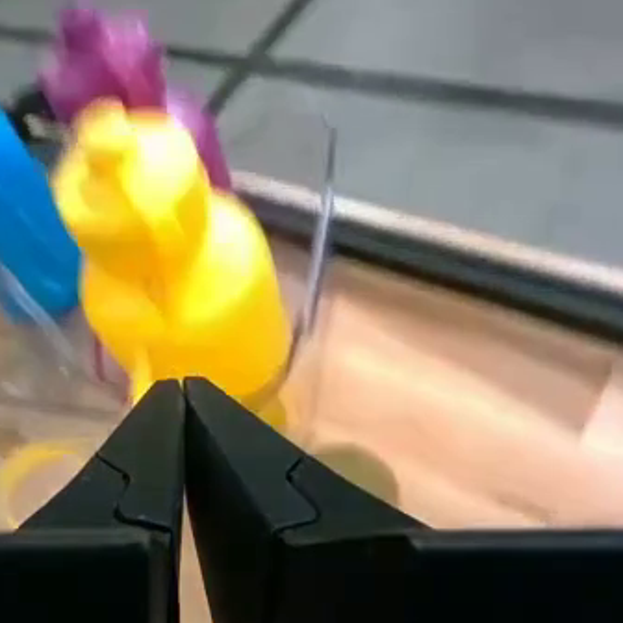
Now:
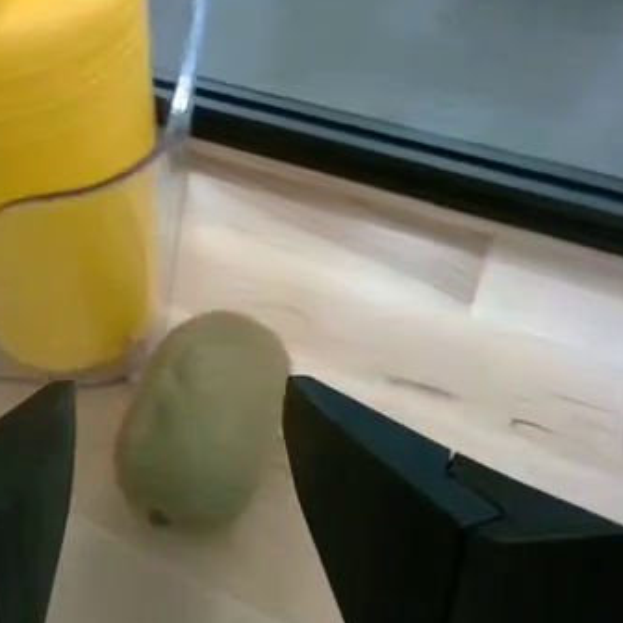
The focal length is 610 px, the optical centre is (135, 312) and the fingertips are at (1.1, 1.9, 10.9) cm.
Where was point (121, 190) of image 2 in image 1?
[268, 390]
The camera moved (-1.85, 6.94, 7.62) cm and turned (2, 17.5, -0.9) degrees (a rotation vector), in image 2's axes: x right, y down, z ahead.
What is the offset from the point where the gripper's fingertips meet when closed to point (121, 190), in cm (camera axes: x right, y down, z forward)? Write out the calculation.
In image 1: (268, 390)
Lens distortion: small
Corrected for the turn = (268, 390) rotated by (-2, -17.5, 0.9) degrees = (78, 411)
Shift in y = 411 - 190 = 221 px
Pixels from centre = 411 - 312 = 99 px
Depth = (focal length × move down - pixels from centre × move ahead) / shift = (610 × 6.94 - 99 × 7.62) / 221 = (4233.4 - 754.38) / 221 = 3479.02 / 221 = 15.7 cm
Right of the camera = (x - centre x) × depth / focal length = (121 - 135) × 15.7 / 610 = -0.4 cm
Down from the camera = (y - centre y) × depth / focal length = (190 - 312) × 15.7 / 610 = -3.1 cm
Offset = (right, down, depth) - fingertips = (-0.4, -3.1, 15.7) - (1.1, 1.9, 10.9) = (-1.5, -5.0, 4.8) cm
Between the fingers? no
